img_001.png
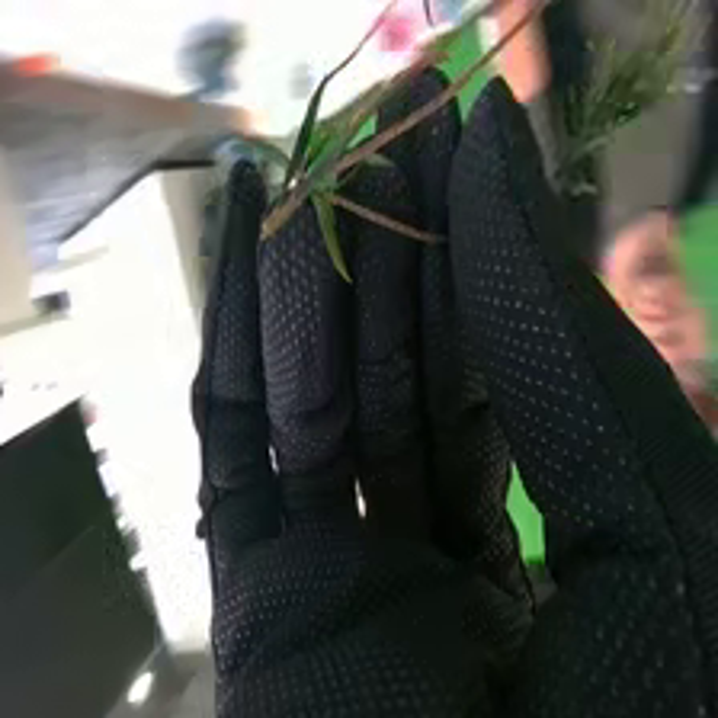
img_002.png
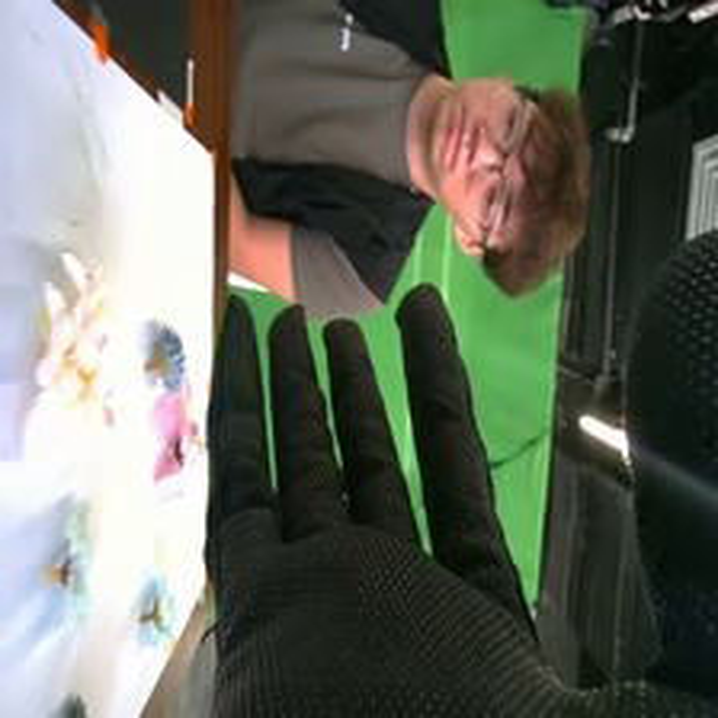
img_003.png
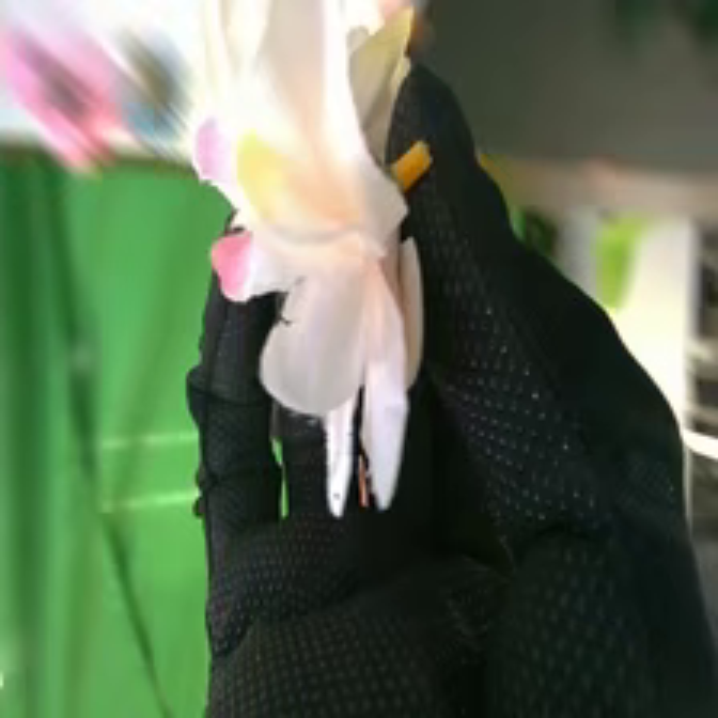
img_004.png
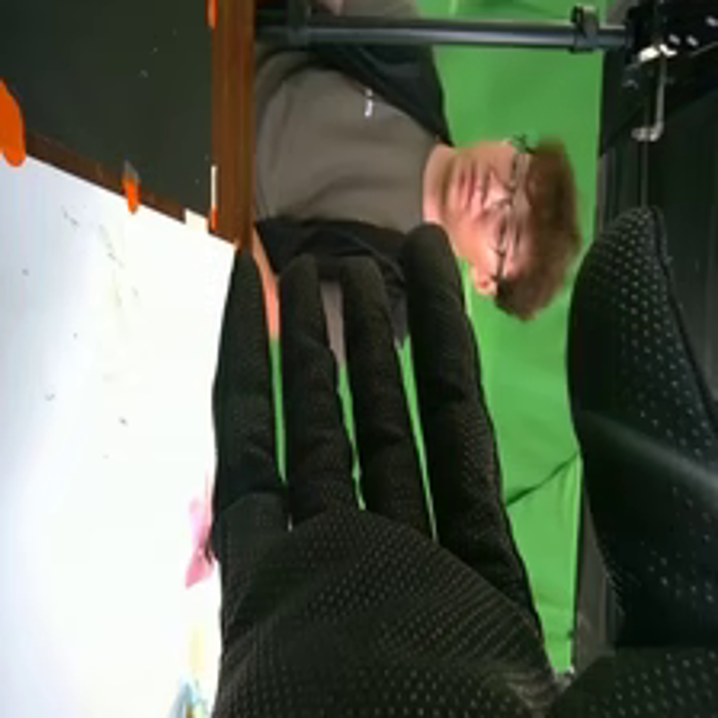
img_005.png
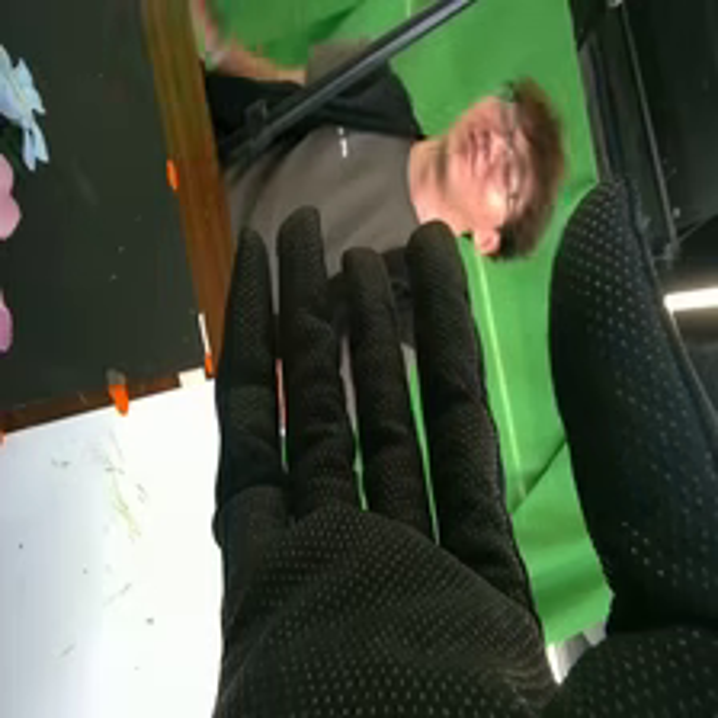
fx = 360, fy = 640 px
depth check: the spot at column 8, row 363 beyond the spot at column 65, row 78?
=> No
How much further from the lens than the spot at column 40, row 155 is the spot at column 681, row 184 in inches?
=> Around 74.2 inches, I think.
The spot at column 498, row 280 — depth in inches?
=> It's 54.0 inches away.
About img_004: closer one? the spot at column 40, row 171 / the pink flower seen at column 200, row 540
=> Going with the spot at column 40, row 171.
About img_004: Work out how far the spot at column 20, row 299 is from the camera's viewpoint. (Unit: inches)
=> The spot at column 20, row 299 sits about 6.7 inches away.
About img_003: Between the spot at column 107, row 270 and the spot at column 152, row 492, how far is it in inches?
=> They're about 16.6 inches apart.
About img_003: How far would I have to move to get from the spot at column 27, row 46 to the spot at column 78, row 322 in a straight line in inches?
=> I get 45.9 inches.
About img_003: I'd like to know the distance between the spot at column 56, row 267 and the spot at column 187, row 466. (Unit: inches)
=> I'd say 20.3 inches.
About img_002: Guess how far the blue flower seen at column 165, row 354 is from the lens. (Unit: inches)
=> The camera is 11.9 inches from the blue flower seen at column 165, row 354.
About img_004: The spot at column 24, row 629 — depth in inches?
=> Roughly 6.8 inches from the viewpoint.
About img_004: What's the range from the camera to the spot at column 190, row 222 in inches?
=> The spot at column 190, row 222 sits about 12.8 inches away.
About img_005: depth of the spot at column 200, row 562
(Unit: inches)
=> Estimated at 11.6 inches.
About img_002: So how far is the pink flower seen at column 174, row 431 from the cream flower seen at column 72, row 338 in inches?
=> They're about 5.2 inches apart.
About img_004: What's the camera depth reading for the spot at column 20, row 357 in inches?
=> The depth is 6.7 inches.
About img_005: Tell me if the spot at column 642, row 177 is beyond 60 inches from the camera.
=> Yes
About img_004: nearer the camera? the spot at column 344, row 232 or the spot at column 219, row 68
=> Going with the spot at column 219, row 68.
